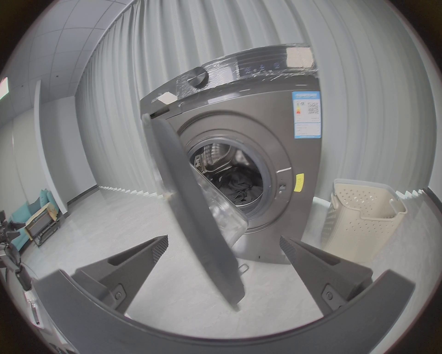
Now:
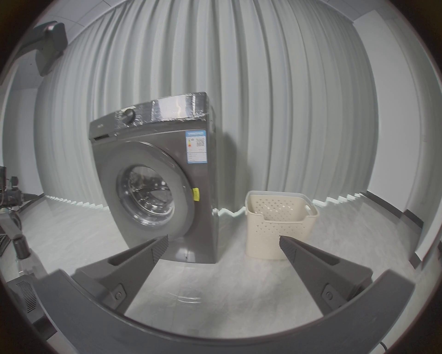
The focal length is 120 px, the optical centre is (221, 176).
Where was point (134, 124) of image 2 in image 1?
[208, 86]
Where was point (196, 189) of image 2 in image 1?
[301, 175]
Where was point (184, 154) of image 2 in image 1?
[290, 124]
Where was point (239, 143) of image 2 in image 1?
hidden
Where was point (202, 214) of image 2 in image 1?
[298, 209]
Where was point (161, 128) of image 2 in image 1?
[252, 90]
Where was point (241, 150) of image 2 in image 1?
hidden
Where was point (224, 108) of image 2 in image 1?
hidden
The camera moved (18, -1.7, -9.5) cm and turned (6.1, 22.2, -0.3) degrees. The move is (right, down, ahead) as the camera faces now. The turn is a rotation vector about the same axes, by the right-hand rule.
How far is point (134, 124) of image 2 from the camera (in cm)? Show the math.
Match in image 1: (208, 86)
Lens distortion: too large to triangulate
Depth by eye ≈ 35.2 cm
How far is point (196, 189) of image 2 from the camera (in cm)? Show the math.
Match in image 1: (301, 175)
Lens distortion: too large to triangulate
Depth by eye ≈ 44.0 cm
